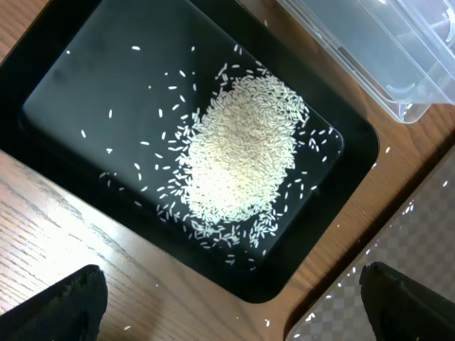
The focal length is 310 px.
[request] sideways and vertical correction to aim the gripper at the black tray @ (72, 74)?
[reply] 12.7 cm left and 3.4 cm up
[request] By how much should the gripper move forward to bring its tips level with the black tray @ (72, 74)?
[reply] 18.2 cm
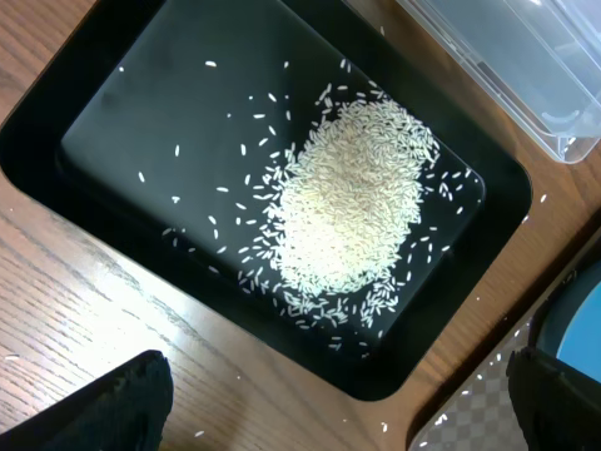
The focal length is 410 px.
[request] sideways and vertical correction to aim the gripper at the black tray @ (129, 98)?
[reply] 12.6 cm left and 3.4 cm up
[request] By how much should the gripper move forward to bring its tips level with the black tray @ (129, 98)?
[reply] 18.3 cm
